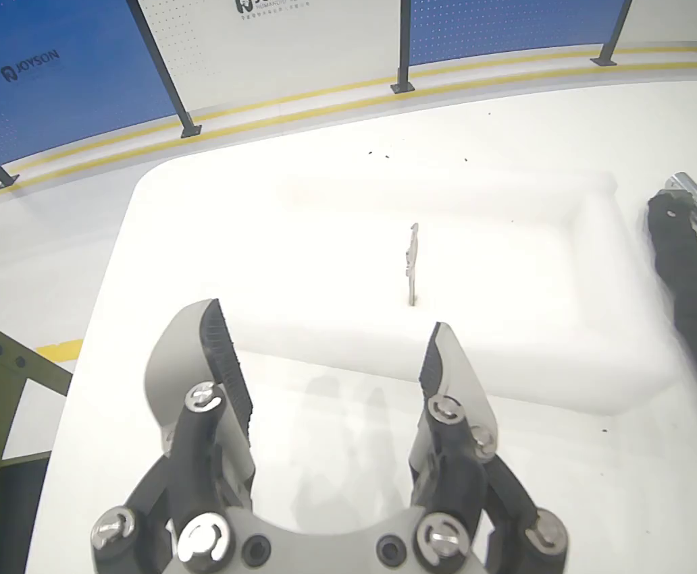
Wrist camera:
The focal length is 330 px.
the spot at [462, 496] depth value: 6.6cm
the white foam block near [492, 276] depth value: 21.7cm
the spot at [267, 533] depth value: 5.5cm
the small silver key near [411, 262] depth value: 22.6cm
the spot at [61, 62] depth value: 180.7cm
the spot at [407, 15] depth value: 206.2cm
